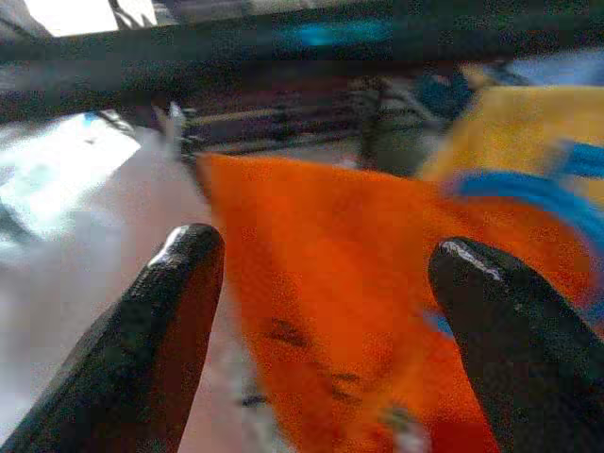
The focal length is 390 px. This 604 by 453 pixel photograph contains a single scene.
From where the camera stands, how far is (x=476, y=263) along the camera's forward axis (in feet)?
0.27

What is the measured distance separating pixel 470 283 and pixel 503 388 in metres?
0.02

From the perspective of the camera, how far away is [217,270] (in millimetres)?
98

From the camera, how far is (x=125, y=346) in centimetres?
5.9

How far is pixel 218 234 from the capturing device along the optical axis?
3.94 inches

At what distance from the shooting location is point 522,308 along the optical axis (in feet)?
0.22

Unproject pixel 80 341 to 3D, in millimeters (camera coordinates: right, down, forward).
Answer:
(-37, 19, 62)

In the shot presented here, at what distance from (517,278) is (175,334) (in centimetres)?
6.3

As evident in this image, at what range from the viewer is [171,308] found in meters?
0.07

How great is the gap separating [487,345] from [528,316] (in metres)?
0.01

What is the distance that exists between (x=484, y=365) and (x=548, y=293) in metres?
0.02

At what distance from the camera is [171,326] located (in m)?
0.07

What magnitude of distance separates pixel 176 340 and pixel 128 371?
12mm

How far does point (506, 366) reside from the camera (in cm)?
7.0

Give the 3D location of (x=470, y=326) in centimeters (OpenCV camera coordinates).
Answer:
(3.7, 2.2, 8.5)

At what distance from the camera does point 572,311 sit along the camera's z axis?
6.5 centimetres

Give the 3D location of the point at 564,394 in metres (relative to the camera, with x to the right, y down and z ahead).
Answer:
(0.038, 0.025, 0.057)

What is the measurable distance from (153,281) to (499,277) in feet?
0.22
